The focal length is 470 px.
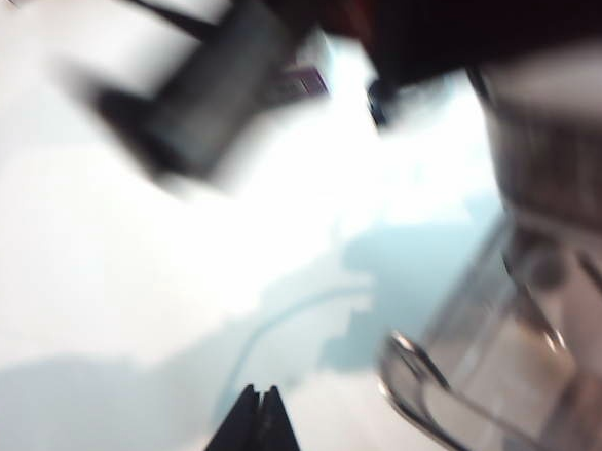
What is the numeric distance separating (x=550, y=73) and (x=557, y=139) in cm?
1.5

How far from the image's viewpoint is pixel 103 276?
0.348 m

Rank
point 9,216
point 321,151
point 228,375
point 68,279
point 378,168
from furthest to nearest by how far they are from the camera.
1. point 9,216
2. point 68,279
3. point 321,151
4. point 378,168
5. point 228,375

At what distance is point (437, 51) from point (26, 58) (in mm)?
745

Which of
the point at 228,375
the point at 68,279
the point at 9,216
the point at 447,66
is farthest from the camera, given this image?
the point at 9,216

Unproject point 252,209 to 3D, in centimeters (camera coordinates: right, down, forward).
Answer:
(-3.4, -1.1, 32.4)

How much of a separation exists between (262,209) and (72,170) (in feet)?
0.768

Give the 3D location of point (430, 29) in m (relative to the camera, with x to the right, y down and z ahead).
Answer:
(0.025, -0.037, 0.088)

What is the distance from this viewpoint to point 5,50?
72.5cm

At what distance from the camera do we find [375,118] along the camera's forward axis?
1.000 ft

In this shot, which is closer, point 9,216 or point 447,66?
point 447,66

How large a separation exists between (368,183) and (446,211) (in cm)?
5.5

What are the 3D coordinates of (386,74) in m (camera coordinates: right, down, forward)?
(0.017, -0.030, 0.094)

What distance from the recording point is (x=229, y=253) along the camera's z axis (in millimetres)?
309

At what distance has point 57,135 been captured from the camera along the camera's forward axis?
49.9 cm

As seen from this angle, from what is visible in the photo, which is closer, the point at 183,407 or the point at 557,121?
the point at 557,121

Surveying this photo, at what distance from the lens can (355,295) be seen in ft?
0.833

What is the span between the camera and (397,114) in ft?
0.997

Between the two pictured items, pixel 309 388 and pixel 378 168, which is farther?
pixel 378 168

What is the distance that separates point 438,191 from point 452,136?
0.138 feet

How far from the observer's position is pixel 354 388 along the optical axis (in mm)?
227

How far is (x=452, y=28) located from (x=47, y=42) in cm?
73.1

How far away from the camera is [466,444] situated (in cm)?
19.5
